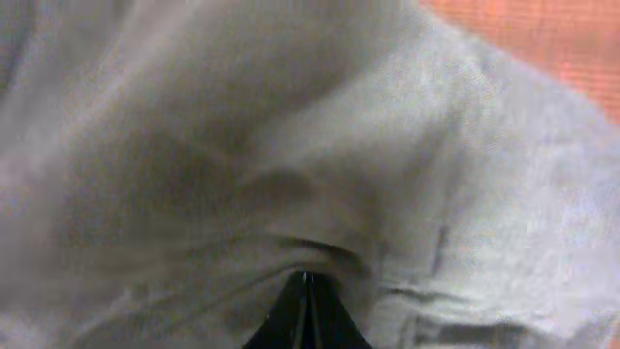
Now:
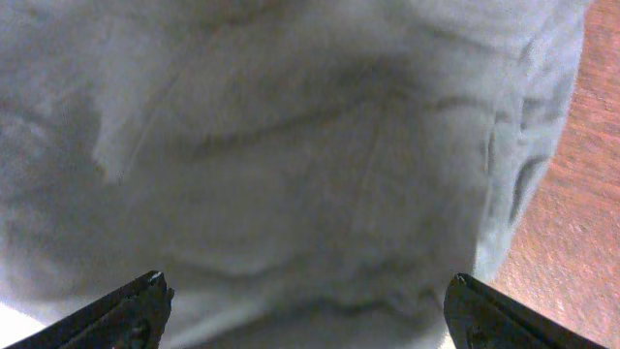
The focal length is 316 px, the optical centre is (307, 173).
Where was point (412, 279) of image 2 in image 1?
out of view
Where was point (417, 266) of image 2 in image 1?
out of view
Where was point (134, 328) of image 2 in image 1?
on the gripper
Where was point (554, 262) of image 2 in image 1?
out of view
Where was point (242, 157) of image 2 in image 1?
out of view
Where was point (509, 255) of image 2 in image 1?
out of view
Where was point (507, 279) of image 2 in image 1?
out of view
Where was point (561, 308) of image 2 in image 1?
out of view
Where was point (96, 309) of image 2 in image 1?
on the gripper
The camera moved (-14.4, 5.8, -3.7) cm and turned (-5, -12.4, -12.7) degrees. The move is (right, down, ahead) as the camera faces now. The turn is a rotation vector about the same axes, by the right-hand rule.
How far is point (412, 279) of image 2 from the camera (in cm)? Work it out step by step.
In image 1: out of view, so can't triangulate
Depth ≈ 15.8 cm
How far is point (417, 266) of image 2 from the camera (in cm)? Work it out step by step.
In image 1: out of view, so can't triangulate
Depth ≈ 15.8 cm
